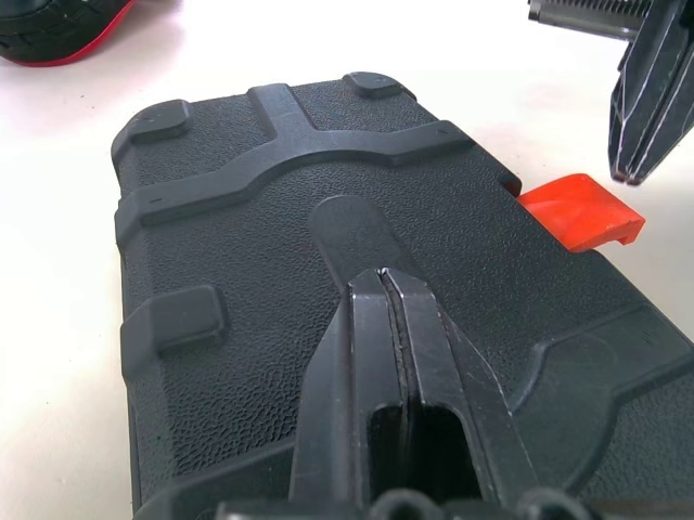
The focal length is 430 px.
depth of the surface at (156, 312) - 11 centimeters.
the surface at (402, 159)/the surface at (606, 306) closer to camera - The surface at (606, 306).
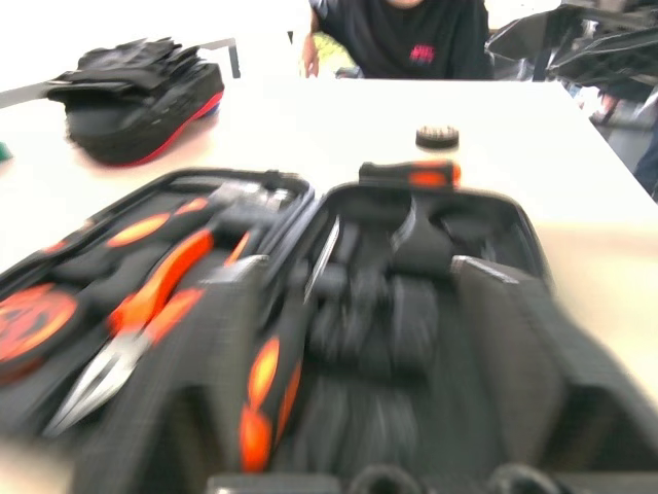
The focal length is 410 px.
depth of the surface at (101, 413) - 16 centimeters.
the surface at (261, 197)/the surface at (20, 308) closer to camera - The surface at (20, 308).
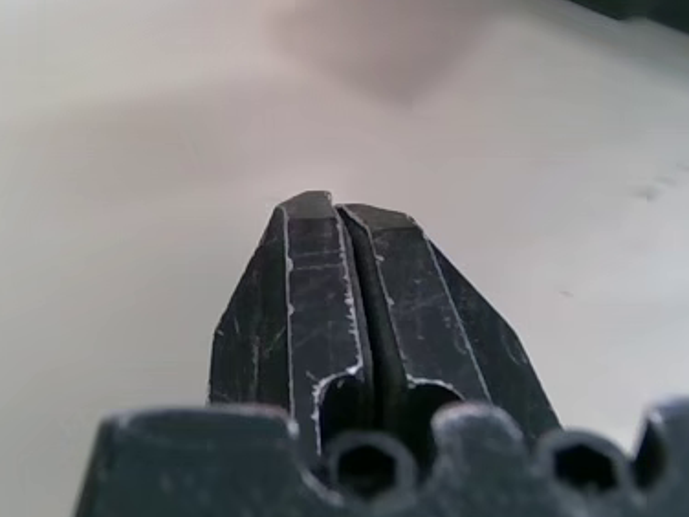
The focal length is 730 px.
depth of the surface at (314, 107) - 12 centimeters.
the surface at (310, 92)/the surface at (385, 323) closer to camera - The surface at (385, 323).
